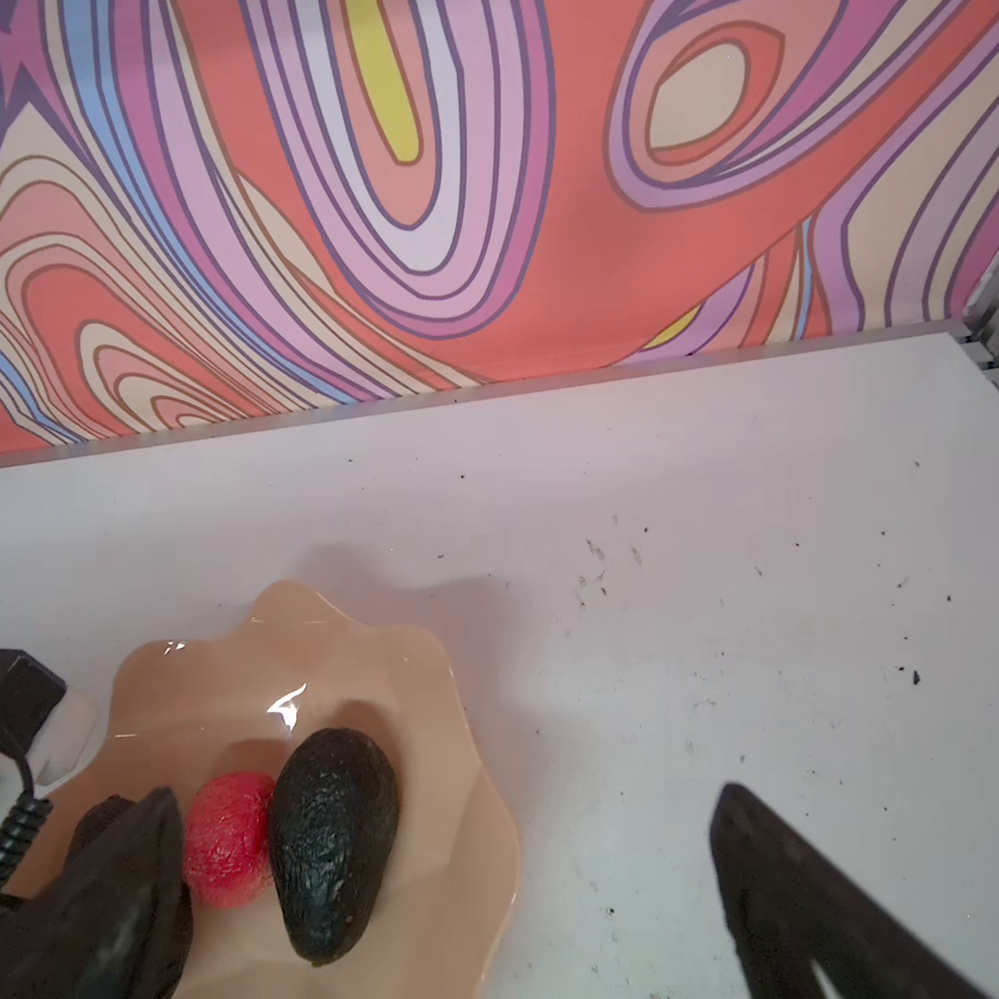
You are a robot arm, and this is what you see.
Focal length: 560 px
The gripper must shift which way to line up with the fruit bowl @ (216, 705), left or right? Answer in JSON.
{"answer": "left"}

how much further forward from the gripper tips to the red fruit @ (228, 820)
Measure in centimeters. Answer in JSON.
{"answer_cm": 11.7}

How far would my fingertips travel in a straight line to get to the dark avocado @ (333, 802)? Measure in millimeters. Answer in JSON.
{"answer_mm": 194}

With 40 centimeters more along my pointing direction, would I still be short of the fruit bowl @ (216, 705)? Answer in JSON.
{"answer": false}

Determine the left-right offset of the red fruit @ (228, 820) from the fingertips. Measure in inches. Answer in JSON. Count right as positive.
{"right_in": -3.9}

